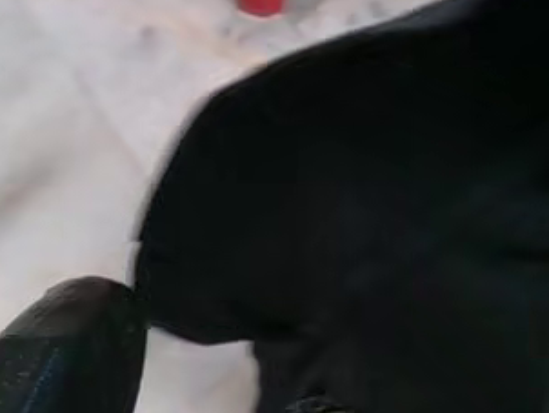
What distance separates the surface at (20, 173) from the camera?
approximately 34.6 inches

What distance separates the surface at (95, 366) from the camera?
approximately 3.0 inches

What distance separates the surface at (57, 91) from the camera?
approximately 36.9 inches

